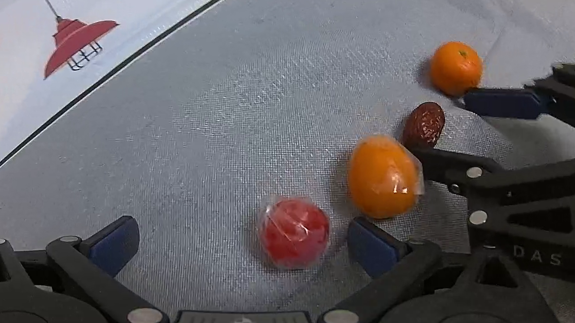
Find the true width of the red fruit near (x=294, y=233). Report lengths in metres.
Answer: About 0.030 metres.
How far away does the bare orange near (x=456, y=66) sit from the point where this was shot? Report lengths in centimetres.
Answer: About 17.5 centimetres.
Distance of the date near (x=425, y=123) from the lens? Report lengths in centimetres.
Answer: About 16.4 centimetres.
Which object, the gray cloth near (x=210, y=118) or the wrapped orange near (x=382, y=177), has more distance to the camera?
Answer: The gray cloth.
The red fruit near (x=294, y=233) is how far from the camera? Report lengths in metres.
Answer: About 0.134 metres.
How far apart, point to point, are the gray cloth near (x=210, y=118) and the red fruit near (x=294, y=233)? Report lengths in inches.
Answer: About 3.6 inches.
